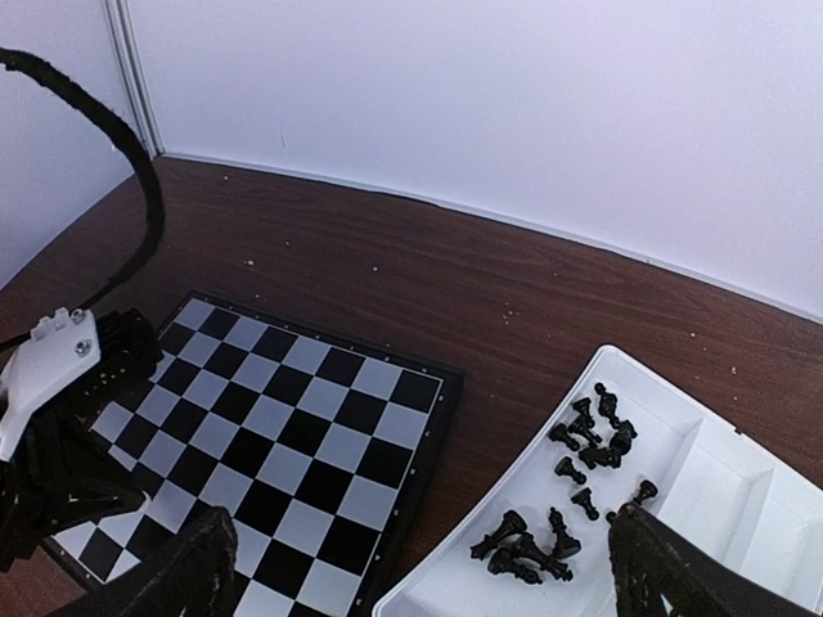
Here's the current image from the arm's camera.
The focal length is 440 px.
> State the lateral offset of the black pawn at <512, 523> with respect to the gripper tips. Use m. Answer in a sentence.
Compared with the fingertips, the black pawn at <512, 523> sits off to the side by 0.060 meters to the right.
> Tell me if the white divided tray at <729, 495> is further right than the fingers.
Yes
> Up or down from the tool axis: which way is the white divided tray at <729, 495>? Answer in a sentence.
To aim directly at the white divided tray at <729, 495>, the end effector must shift, in its own frame, down.
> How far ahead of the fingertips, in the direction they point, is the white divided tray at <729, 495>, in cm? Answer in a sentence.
Ignoring sideways offset, the white divided tray at <729, 495> is ahead of the fingertips along the gripper's pointing direction by 12.3 centimeters.
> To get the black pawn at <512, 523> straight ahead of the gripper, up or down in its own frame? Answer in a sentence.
For pointing at the black pawn at <512, 523>, the required vertical shift in gripper coordinates is down.
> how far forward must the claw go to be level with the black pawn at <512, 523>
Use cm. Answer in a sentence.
Along the gripper's pointing direction, the black pawn at <512, 523> lies ahead of the fingertips by 11.5 centimeters.
